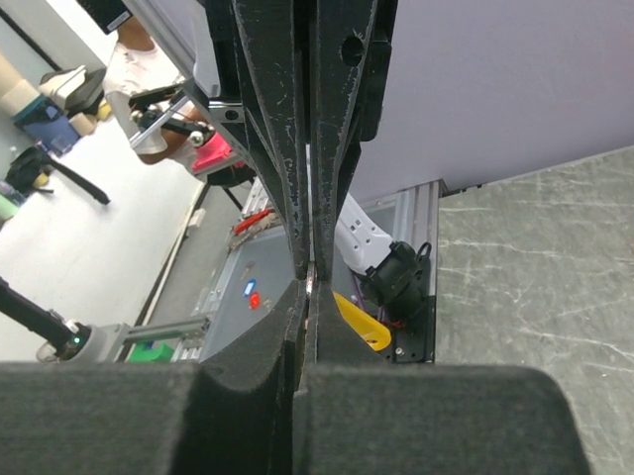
Question: Could you check if point 514,333 is closer to the camera than 1 m?
Answer: Yes

Question: In terms of distance to the camera, which is greater: point 535,80 or point 140,301?
Answer: point 140,301

Question: what is distance of point 161,313 to the camera
Answer in meters.
Answer: 2.59

Question: Please tell me the depth of point 145,199 as seen from the camera. Answer in meters.
Answer: 2.93

Question: Roughly how far is point 161,313 from point 226,282 in the actual scene, in meters?
Answer: 1.75

